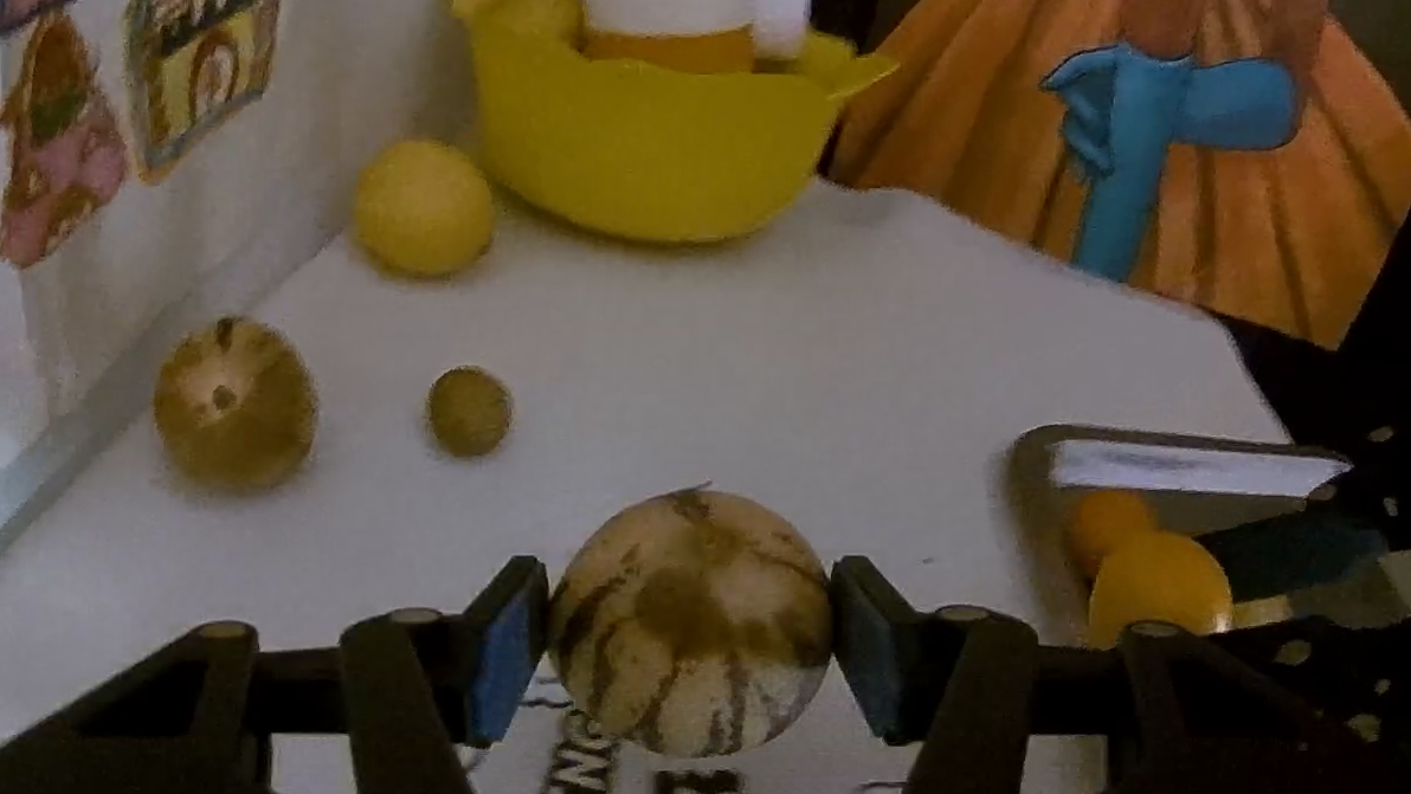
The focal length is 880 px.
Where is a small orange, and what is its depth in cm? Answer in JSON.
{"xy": [1155, 578], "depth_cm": 16.4}
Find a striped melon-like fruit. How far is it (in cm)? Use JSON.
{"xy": [689, 620], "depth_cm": 13.6}
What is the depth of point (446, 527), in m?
0.244
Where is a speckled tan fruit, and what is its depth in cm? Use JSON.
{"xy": [236, 401], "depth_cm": 21.8}
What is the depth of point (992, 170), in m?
0.749
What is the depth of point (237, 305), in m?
0.293
